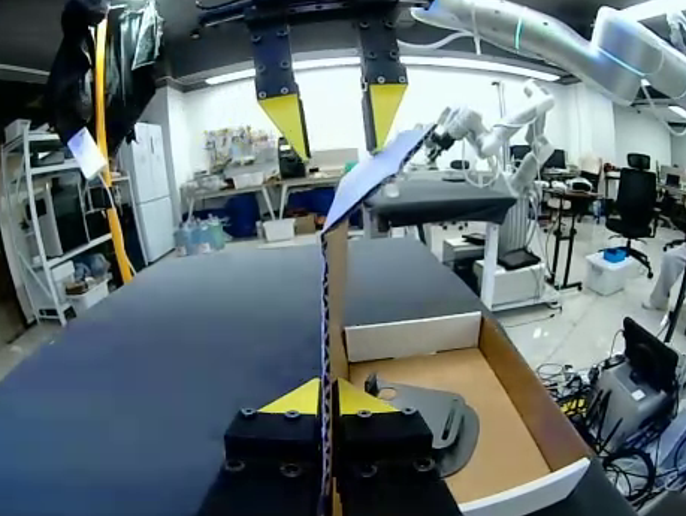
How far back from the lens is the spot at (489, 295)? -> I'd estimate 156.6 centimetres.
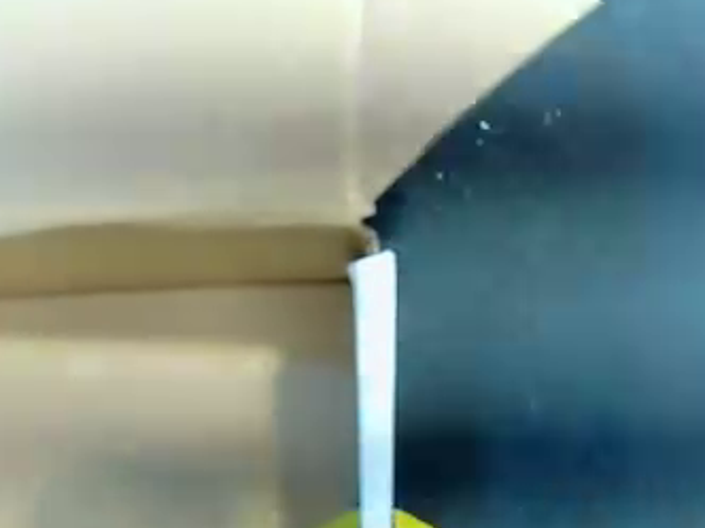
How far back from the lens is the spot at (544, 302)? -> I'd estimate 10.4 centimetres.
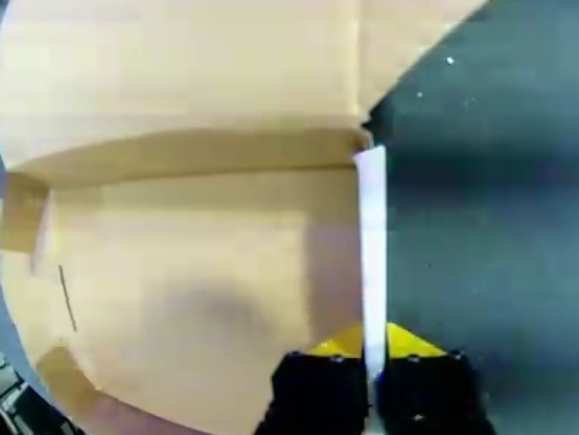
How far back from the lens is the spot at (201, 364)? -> I'd estimate 13.1 centimetres.
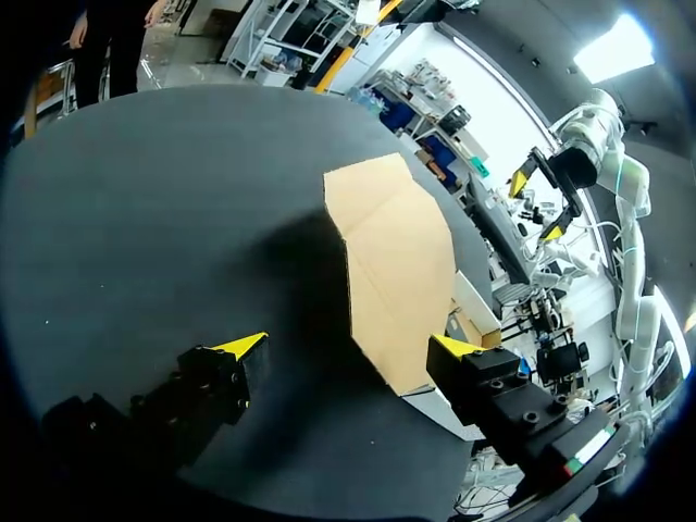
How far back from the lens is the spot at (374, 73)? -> I'd estimate 343.2 centimetres.
